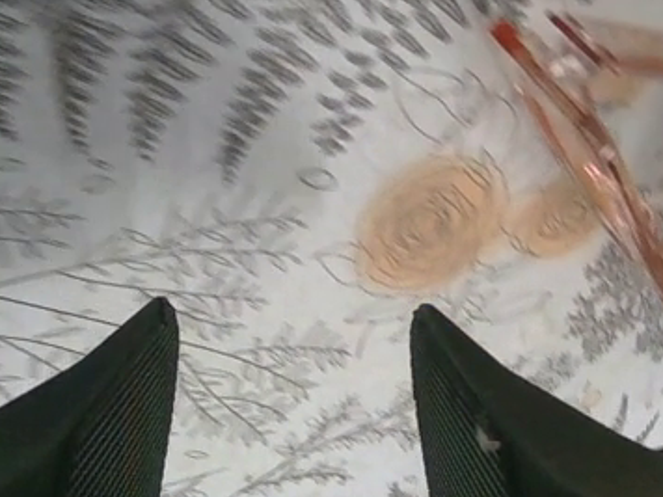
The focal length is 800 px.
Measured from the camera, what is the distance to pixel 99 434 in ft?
0.292

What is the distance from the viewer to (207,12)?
0.138 meters

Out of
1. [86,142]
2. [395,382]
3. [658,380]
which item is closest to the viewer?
[86,142]

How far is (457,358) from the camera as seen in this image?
0.371 feet

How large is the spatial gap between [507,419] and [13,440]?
2.10 inches

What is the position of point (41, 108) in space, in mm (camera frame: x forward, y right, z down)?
(137, -50, -24)

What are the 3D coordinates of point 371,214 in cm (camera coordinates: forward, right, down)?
(18.3, 0.9, -0.8)

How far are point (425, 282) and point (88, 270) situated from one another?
8.5cm

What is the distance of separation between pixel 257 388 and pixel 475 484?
0.377 feet

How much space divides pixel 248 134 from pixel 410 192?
44 mm

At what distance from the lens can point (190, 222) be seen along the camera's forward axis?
0.538 ft

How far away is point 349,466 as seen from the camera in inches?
9.42

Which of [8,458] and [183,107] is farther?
[183,107]

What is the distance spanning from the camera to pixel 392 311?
20.6cm

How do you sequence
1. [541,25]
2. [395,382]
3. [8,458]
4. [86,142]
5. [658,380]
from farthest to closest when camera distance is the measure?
[658,380], [395,382], [541,25], [86,142], [8,458]

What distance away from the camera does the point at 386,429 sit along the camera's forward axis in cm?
23.6

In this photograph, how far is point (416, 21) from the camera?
15.6 cm

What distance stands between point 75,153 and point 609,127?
0.127 meters

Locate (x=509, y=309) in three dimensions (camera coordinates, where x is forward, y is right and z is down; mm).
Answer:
(225, 49, 17)

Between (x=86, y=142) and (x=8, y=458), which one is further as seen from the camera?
(x=86, y=142)

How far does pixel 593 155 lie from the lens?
0.200m

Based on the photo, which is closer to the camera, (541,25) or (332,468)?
(541,25)

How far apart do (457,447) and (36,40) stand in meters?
0.092
